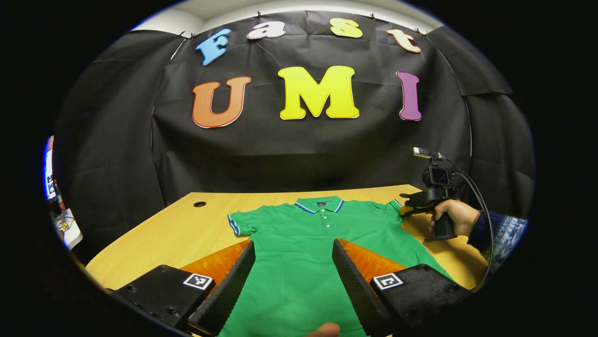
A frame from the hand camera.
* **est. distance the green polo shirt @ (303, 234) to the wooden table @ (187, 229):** 13 inches
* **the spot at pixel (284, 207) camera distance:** 19 inches
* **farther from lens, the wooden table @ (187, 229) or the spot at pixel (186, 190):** the spot at pixel (186, 190)
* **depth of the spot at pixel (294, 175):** 26 inches
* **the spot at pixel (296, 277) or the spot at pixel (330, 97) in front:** the spot at pixel (296, 277)
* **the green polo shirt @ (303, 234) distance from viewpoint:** 13 inches
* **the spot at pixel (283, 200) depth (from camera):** 21 inches
